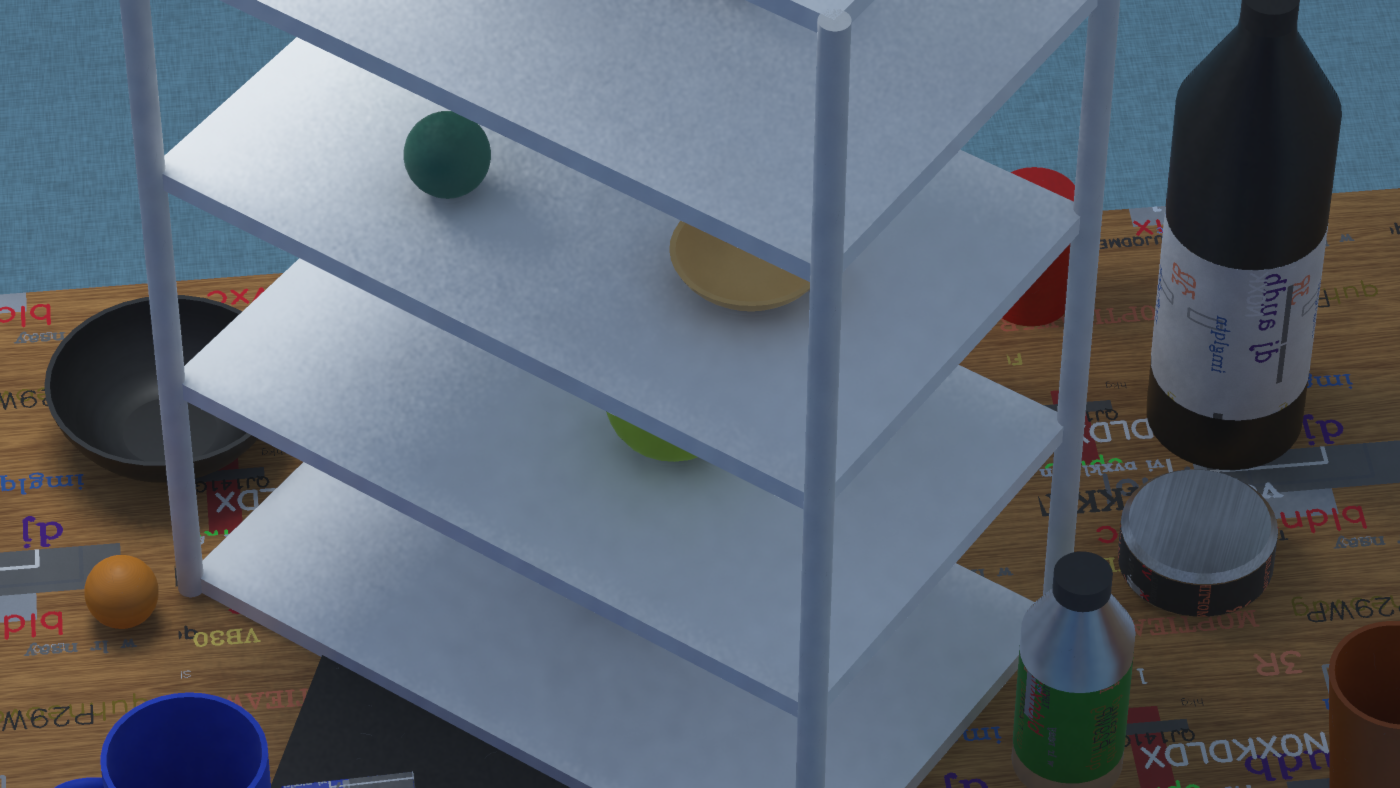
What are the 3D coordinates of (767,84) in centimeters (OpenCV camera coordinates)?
(3.1, -14.4, 239.9)

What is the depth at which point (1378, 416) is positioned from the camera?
2.894 m

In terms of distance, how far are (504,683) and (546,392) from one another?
0.547ft

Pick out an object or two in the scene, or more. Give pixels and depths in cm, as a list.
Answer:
- bottle (1073, 680): 262.7 cm

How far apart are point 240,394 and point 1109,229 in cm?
58.5

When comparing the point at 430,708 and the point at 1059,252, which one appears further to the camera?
the point at 430,708

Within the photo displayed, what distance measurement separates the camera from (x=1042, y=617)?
2.629 meters

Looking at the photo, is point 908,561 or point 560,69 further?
point 908,561

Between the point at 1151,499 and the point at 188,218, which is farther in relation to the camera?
the point at 188,218

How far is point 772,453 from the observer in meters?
2.440

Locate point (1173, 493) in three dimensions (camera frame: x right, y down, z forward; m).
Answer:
(0.258, 0.054, 2.803)

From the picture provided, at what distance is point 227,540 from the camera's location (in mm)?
2807

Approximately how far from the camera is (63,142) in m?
4.002

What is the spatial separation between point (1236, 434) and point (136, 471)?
0.605 metres

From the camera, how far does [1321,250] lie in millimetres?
2777

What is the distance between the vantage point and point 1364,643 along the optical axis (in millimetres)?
2635

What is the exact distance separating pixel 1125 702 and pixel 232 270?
139.0 centimetres

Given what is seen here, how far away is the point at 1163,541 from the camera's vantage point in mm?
2778
